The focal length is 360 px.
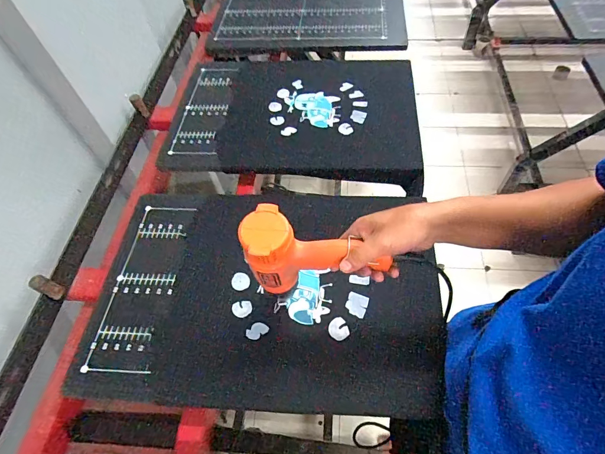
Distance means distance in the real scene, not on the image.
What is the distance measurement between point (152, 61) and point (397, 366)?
110.0 centimetres

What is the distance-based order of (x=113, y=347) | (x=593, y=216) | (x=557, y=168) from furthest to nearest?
(x=557, y=168)
(x=113, y=347)
(x=593, y=216)

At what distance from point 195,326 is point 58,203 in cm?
50.1

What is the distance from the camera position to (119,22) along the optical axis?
103.9 cm

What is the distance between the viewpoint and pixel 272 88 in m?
1.028

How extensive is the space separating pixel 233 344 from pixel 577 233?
1.628 feet

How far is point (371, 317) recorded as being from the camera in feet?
1.918

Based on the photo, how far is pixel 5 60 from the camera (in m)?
0.689

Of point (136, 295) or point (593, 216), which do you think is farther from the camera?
point (136, 295)

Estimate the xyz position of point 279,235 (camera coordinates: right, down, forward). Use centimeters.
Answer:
(-2.5, 1.1, 41.4)

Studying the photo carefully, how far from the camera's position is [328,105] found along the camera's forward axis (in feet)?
3.020

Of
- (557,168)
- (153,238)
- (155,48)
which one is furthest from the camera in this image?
(557,168)

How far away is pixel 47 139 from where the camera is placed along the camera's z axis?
805 millimetres

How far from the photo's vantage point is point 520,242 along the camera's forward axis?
0.403 metres

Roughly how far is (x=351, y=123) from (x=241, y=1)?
0.726m

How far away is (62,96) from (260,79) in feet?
1.561

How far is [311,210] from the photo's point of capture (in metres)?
0.766

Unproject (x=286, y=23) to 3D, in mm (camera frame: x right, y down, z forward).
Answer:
(-48, -643, 1156)

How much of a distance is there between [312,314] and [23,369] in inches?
20.40

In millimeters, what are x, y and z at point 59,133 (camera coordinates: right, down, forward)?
(-526, -203, 815)

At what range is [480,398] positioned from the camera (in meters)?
0.416

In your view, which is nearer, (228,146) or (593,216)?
(593,216)
